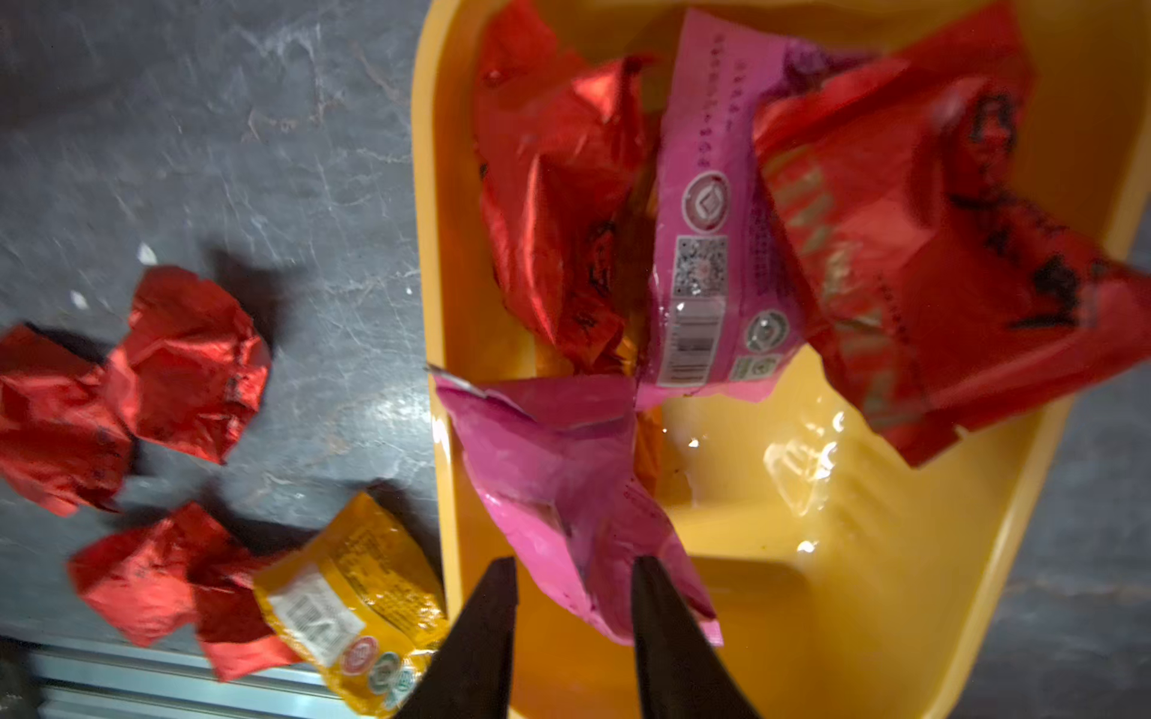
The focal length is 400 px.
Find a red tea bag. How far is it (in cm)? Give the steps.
Location: (969, 310)
Opposite edges: (866, 65), (1026, 410)
Apparent size = √((1026 − 866)² + (410 − 65)²) = 380 px
Actual size ≈ 8.0 cm
Distance from the camera = focal length × actual size ÷ apparent size = 400 × 8.0 ÷ 380 = 8.4 cm
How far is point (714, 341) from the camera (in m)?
0.128
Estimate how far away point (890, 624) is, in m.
0.144
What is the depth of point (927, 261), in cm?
9.1
